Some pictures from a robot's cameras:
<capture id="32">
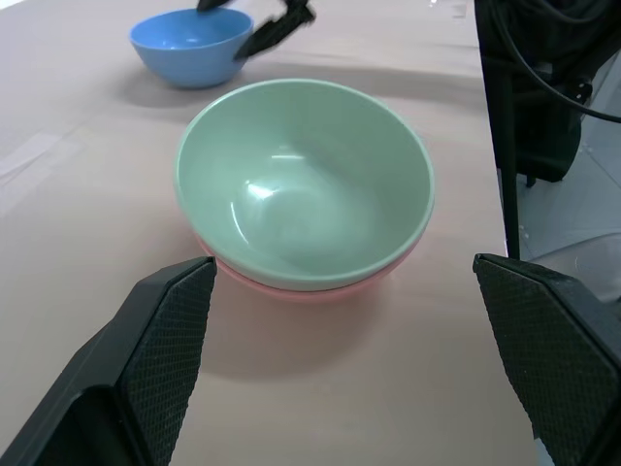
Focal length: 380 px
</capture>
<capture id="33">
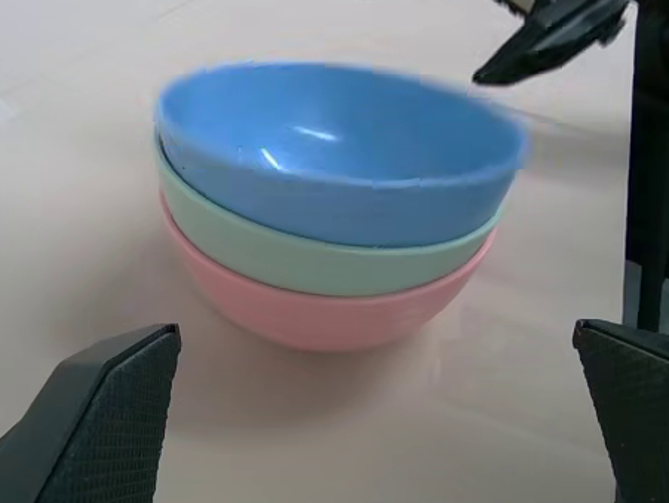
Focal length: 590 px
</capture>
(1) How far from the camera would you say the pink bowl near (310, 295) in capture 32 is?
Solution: 7.6 inches
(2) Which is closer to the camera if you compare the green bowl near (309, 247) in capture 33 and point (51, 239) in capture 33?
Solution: the green bowl near (309, 247) in capture 33
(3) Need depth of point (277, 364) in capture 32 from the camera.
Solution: 7.9 inches
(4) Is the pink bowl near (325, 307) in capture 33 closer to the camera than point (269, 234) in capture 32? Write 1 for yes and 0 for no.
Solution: 1
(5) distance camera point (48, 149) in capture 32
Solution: 13.6 inches
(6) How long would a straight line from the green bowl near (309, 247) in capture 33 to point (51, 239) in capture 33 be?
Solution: 6.2 inches
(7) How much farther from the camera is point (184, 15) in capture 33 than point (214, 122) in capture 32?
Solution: 10.9 inches
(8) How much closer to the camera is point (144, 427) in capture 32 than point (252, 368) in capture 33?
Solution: 6.5 inches
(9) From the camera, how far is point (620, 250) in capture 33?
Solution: 12.5 inches
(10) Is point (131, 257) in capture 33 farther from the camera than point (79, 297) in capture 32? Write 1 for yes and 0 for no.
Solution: 1
